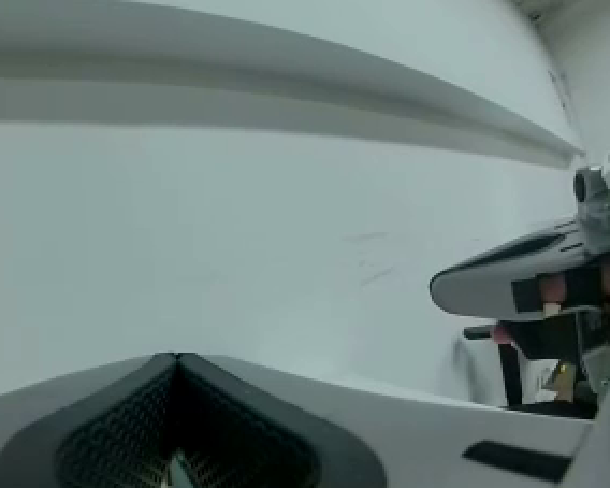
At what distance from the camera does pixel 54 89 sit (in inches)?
16.63

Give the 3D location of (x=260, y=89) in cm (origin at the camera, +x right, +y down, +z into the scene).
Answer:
(-8.7, -36.6, 72.4)

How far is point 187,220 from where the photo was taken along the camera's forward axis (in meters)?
0.58

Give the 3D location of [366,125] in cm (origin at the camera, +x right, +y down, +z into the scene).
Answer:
(19.0, -33.3, 94.8)

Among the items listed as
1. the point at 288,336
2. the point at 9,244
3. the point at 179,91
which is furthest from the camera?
the point at 288,336

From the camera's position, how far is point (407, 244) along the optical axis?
38.89 inches

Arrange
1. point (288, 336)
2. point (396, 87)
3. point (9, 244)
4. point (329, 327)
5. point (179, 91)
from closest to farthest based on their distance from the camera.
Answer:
point (9, 244)
point (179, 91)
point (288, 336)
point (329, 327)
point (396, 87)

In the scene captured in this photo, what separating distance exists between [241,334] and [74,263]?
342mm

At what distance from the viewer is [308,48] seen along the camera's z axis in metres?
0.68

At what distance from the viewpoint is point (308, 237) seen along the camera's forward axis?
754mm

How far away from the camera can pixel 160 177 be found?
0.55 meters

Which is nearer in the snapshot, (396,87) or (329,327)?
(329,327)

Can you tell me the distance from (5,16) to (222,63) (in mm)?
466

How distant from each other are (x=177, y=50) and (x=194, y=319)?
54.3 centimetres

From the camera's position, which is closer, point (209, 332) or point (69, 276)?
point (69, 276)

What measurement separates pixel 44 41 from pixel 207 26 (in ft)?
1.05

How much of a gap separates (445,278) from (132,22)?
594 mm

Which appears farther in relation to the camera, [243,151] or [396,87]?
[396,87]

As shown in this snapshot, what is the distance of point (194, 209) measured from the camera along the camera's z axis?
1.922 feet

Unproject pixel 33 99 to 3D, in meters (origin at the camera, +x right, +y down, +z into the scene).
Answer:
(-0.466, -0.255, 0.397)

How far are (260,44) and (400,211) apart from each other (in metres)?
0.60

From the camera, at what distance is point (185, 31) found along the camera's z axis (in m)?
0.50

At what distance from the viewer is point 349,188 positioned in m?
0.86
